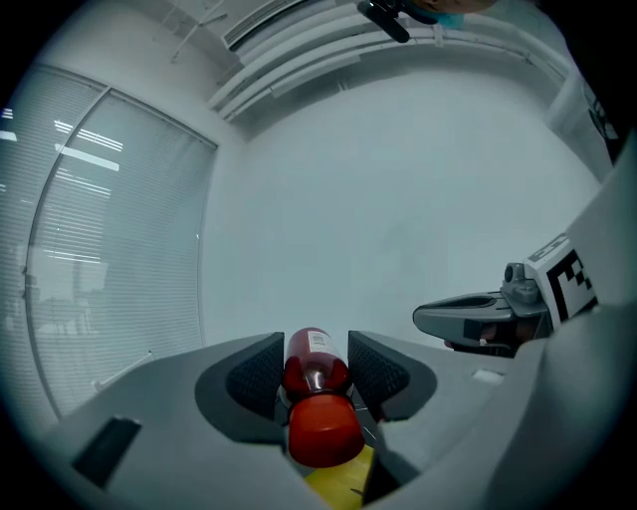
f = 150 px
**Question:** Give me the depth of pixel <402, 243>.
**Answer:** 64.4 centimetres.

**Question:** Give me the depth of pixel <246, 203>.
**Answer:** 116.9 centimetres.

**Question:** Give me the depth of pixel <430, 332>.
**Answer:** 13.7 centimetres.

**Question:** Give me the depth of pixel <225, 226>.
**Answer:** 115.7 centimetres.

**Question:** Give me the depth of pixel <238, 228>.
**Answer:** 116.5 centimetres.

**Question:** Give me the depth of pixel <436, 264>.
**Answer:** 56.9 centimetres.

